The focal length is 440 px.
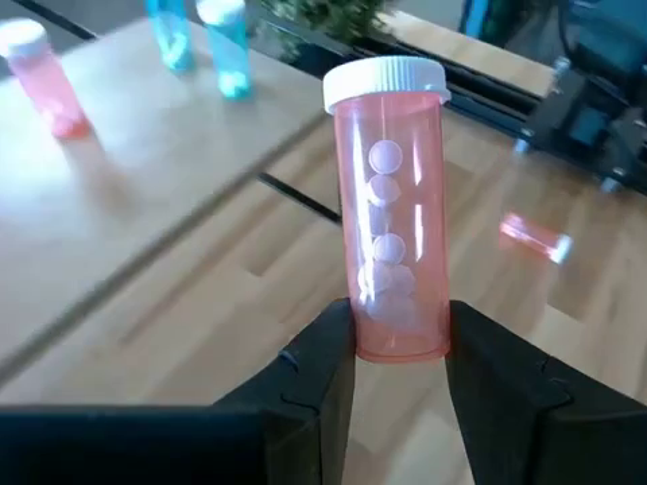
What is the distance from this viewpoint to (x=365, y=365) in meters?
0.345

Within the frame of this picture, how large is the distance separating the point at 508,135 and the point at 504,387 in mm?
508

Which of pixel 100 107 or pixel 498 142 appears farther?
pixel 498 142

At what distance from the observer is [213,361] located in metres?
0.352

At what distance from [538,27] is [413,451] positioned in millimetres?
2345

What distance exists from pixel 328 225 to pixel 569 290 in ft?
0.768

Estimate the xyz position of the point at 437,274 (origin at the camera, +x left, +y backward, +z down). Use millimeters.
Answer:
(-26, -96, 7)

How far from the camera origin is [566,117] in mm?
470

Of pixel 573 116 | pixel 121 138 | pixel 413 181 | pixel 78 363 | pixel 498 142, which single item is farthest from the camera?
pixel 498 142

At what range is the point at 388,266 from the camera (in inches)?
3.68

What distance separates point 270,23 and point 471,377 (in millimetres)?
436

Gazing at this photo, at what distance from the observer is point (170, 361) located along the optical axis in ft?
1.157

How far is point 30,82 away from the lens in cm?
26.3

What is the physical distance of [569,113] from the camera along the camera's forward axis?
46.6cm

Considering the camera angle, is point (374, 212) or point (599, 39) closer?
point (374, 212)

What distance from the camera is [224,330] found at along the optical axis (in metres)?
0.367

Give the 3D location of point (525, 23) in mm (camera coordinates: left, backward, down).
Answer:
(-1001, -2075, -1089)

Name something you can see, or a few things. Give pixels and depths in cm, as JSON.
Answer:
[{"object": "white cap", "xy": [386, 81], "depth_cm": 8.9}]
